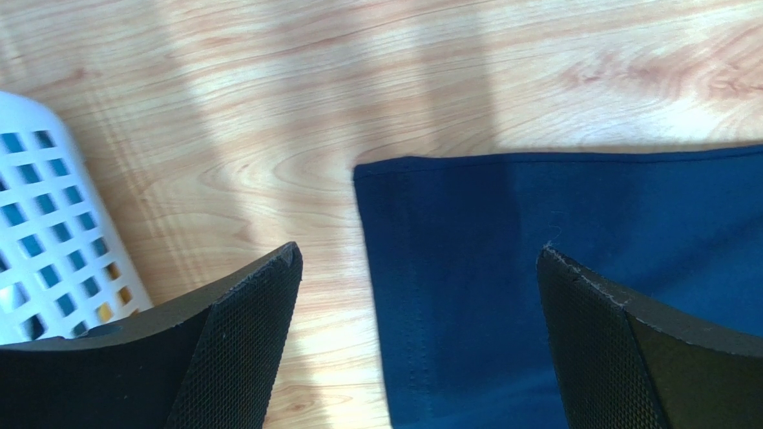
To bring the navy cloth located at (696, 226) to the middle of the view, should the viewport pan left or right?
right
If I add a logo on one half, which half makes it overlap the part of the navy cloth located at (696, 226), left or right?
right
